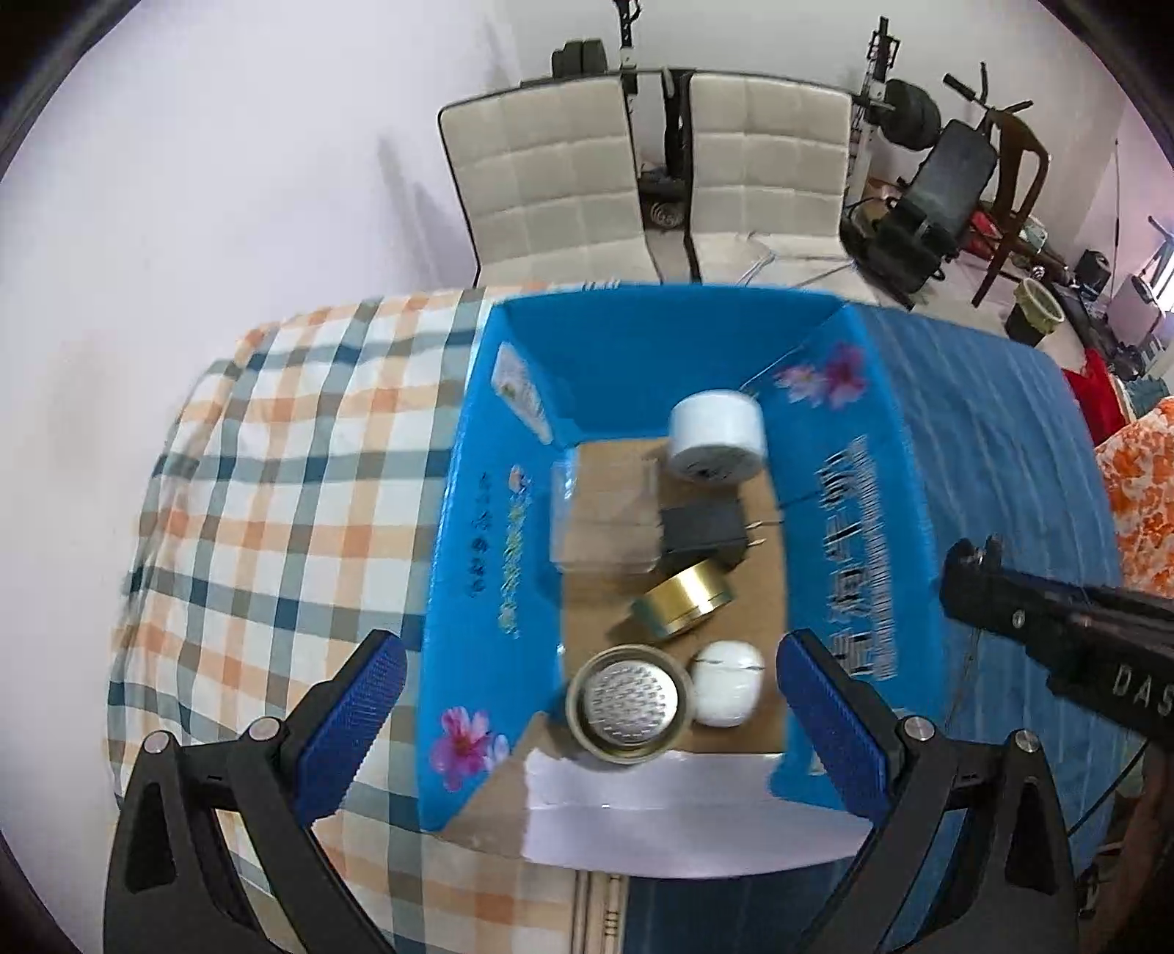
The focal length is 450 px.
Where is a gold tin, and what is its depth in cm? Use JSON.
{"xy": [683, 599], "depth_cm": 25.0}
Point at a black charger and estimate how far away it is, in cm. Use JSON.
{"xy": [701, 533], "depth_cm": 26.5}
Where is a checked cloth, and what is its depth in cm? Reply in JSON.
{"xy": [279, 470], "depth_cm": 39.6}
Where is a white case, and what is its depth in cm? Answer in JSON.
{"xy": [727, 683], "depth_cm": 25.1}
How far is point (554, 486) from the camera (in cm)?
32.7
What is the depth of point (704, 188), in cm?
80.8
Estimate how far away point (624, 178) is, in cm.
79.7
